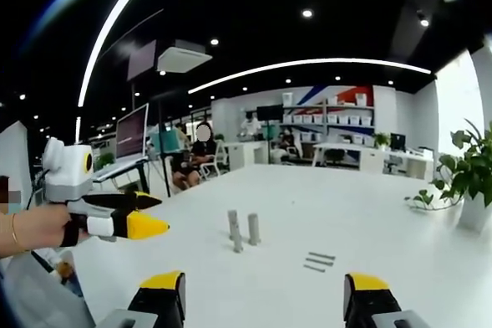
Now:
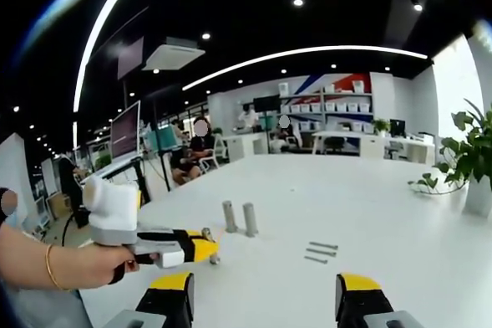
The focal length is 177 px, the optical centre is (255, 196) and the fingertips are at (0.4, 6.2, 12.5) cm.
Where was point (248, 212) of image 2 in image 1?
[252, 222]
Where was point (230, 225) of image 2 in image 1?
[233, 233]
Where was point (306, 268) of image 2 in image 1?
[305, 277]
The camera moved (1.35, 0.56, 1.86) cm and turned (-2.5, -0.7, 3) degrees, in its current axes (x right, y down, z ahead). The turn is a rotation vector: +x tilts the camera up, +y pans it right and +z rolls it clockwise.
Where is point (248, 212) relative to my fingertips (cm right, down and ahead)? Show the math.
Match in image 1: (252, 222)
Lens distortion: small
Corrected for the turn = (252, 222) rotated by (2.5, 0.7, -3) degrees = (255, 214)
Disparity in x = 255 − 248 = 7 px, too small to triangulate
Depth ≈ 32.2 cm
Right of the camera = (x − centre x) × depth / focal length = (248 − 255) × 32.2 / 177 = -1.3 cm
Down from the camera = (y − centre y) × depth / focal length = (212 − 196) × 32.2 / 177 = 2.9 cm
Offset = (right, down, depth) − fingertips = (-1.3, 2.9, 32.2) − (0.4, 6.2, 12.5) = (-1.7, -3.3, 19.7) cm
Between the fingers? no
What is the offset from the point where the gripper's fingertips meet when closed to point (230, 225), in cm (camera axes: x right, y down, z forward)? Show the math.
Match in image 1: (233, 233)
Lens distortion: small
Corrected for the turn = (233, 233) rotated by (2.5, 0.7, -3) degrees = (237, 226)
Disparity in x = 237 − 230 = 7 px, too small to triangulate
Depth ≈ 35.7 cm
Right of the camera ≈ -5.2 cm
Down from the camera ≈ 5.9 cm
Offset = (right, down, depth) − fingertips = (-5.2, 5.9, 35.7) − (0.4, 6.2, 12.5) = (-5.6, -0.3, 23.2) cm
Between the fingers? no
